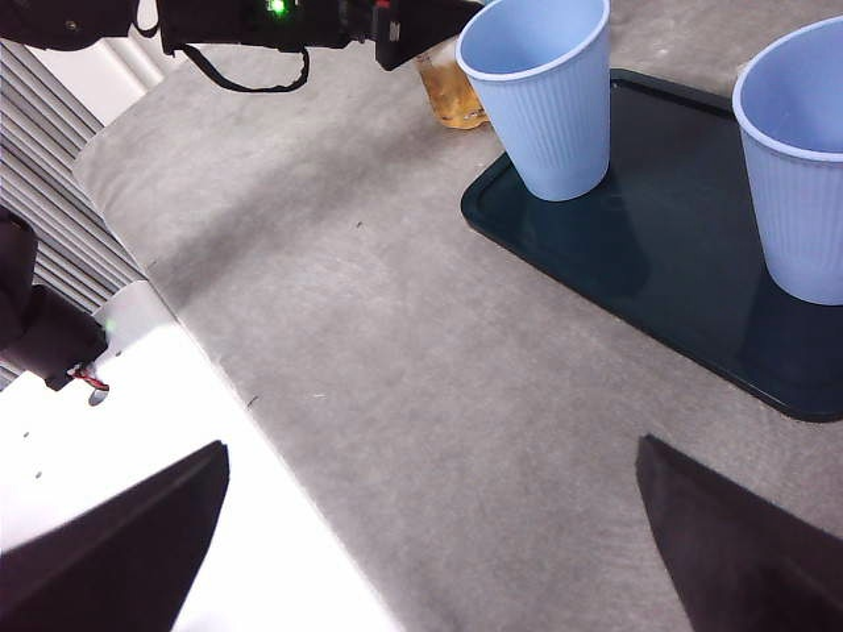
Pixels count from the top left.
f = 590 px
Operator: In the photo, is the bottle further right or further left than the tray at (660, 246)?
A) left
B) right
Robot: A)
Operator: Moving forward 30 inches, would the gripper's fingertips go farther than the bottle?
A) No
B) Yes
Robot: B)
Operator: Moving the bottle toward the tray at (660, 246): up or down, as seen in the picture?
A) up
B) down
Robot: B)
